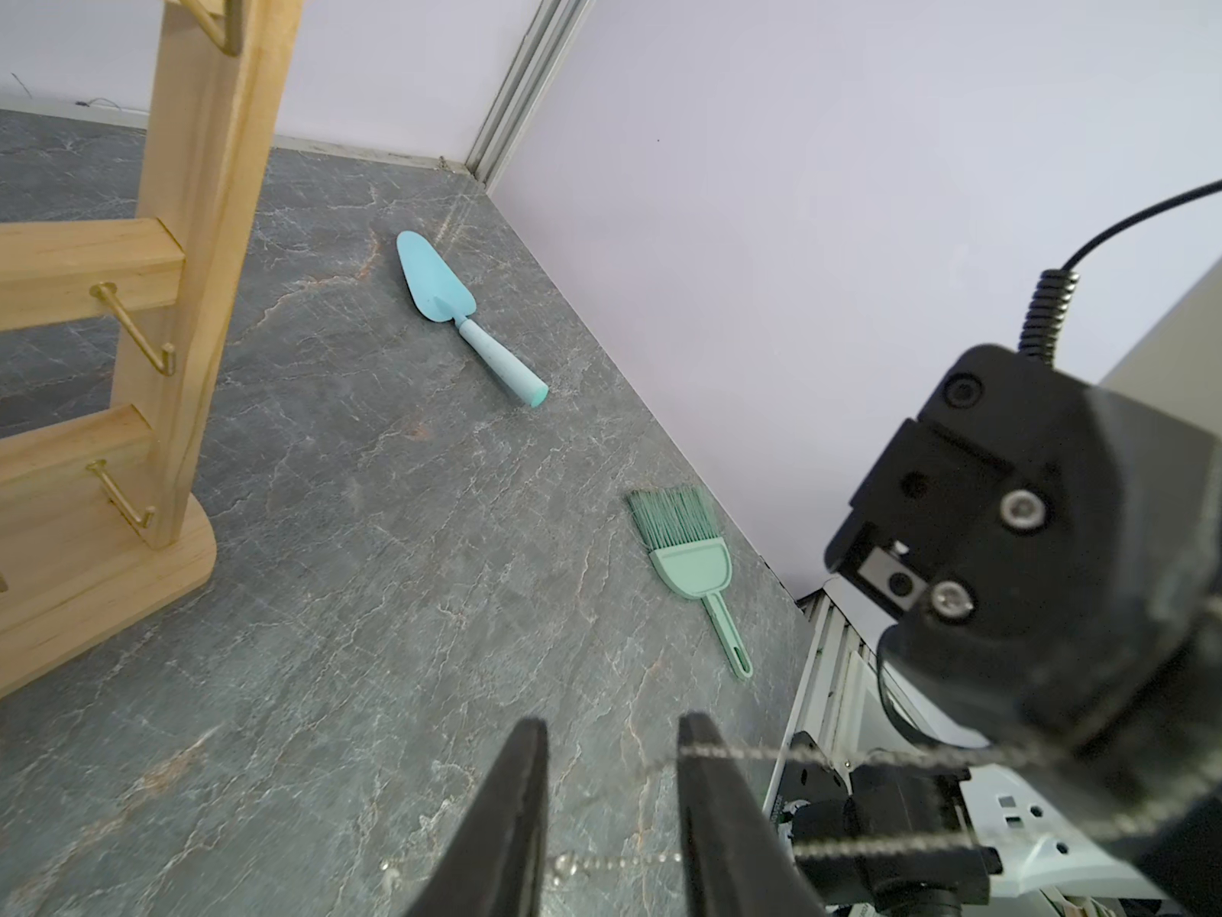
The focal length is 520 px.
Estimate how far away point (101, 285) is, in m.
0.149
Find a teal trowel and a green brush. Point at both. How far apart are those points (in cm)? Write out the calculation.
Teal trowel: at (441, 297), depth ≈ 49.9 cm
Green brush: at (686, 549), depth ≈ 53.5 cm
Gap in the image plane ≈ 33.7 cm
Depth gap = 53.5 - 49.9 = 3.6 cm
Straight-line distance = sqrt(gap in the image plane^2 + depth gap^2) = sqrt(33.7^2 + 3.6^2) = 33.9 cm
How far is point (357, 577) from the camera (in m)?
0.324
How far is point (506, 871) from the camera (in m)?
0.062
